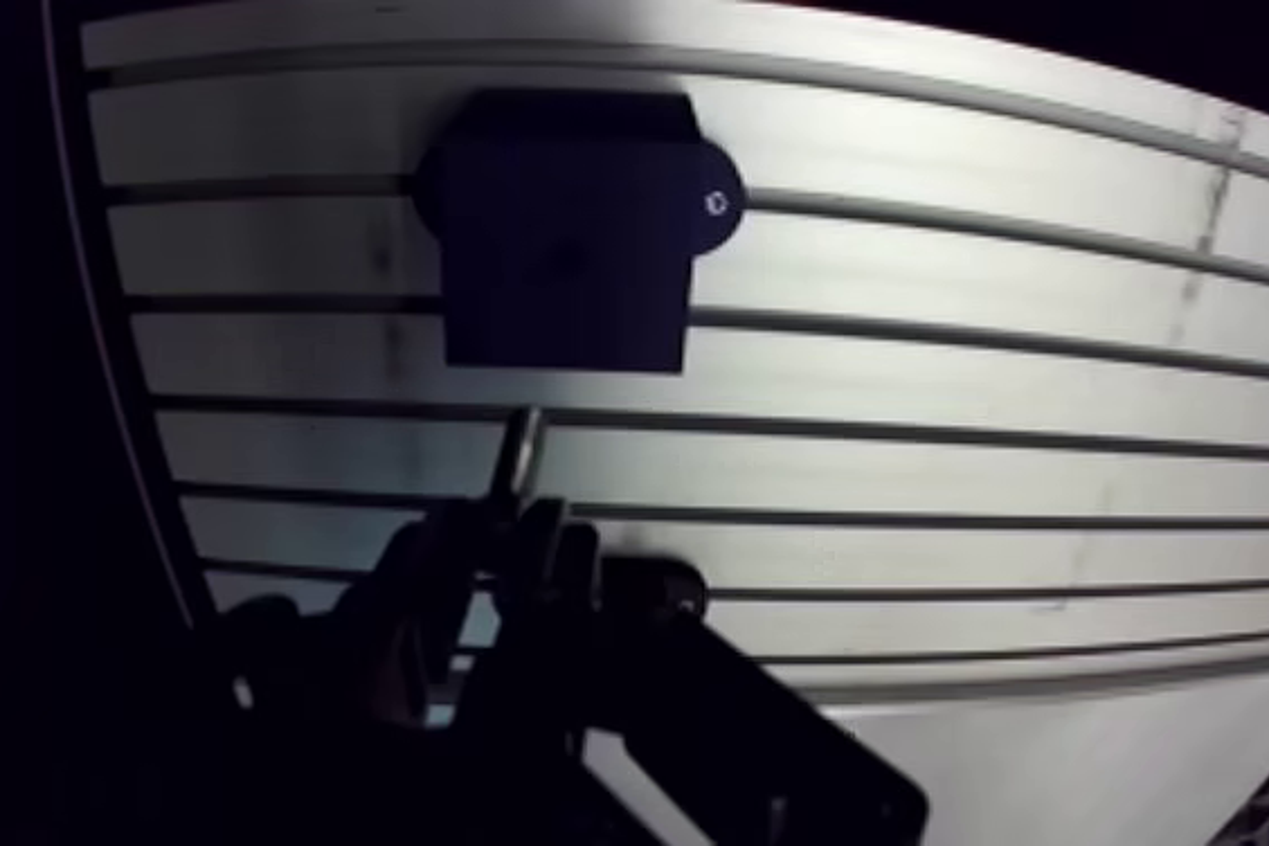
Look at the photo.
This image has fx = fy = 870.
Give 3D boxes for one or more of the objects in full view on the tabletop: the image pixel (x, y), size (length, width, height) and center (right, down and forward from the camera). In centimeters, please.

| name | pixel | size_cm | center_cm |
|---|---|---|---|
| black plastic part | [570, 228] | [11.3, 7.6, 7.0] | [-2.0, -6.9, 27.5] |

